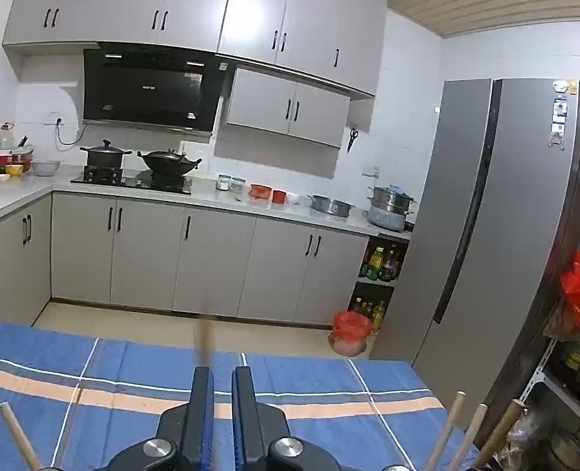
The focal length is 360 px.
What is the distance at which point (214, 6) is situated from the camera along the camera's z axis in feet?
5.927

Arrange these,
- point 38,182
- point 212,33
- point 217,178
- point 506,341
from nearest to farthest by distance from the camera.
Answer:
1. point 506,341
2. point 38,182
3. point 212,33
4. point 217,178

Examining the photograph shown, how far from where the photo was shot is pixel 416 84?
273.2cm

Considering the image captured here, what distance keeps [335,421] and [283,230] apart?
1747 mm

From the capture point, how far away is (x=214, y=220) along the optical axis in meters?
1.987

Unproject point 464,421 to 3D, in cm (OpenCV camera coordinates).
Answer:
(81.9, 76.8, 128.2)

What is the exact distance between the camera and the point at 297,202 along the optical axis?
2.582 metres

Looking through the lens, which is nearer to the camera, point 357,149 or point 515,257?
point 515,257

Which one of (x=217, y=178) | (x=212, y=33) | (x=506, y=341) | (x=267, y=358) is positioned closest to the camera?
(x=267, y=358)

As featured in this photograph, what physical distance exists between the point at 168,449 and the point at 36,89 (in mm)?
2709

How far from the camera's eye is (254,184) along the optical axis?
248.3 centimetres

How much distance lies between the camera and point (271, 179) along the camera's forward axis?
2.570 m

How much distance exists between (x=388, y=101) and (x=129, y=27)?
1.977m

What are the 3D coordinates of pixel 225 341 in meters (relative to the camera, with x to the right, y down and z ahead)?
(-0.362, 0.609, 1.958)

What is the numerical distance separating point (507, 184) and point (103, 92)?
2.282 meters

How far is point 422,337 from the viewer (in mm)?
1700

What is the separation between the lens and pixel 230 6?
72.23 inches

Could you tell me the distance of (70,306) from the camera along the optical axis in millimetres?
1818

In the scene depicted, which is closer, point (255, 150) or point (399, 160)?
point (255, 150)

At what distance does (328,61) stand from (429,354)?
1813 millimetres

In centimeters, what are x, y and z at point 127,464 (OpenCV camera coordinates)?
(-3.5, 5.1, 6.1)

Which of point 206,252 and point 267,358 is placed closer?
point 267,358

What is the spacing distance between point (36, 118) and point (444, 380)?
9.645 ft
